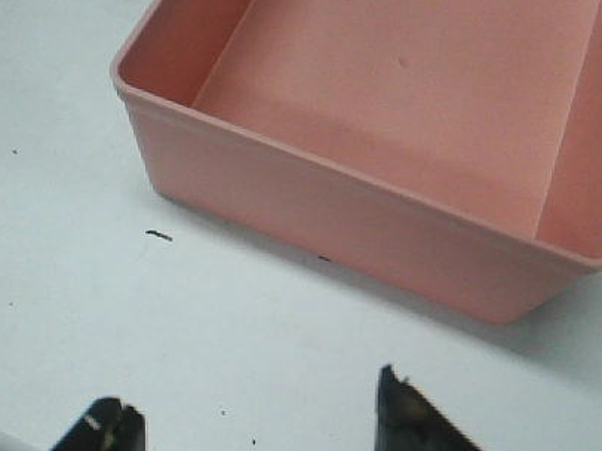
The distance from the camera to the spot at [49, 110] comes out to 17.2 inches.
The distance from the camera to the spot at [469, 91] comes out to 18.8 inches.
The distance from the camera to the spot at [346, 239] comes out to 14.8 inches.
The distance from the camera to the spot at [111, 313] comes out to 15.0 inches.
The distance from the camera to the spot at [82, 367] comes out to 14.4 inches.
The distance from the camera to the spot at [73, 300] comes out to 15.0 inches.
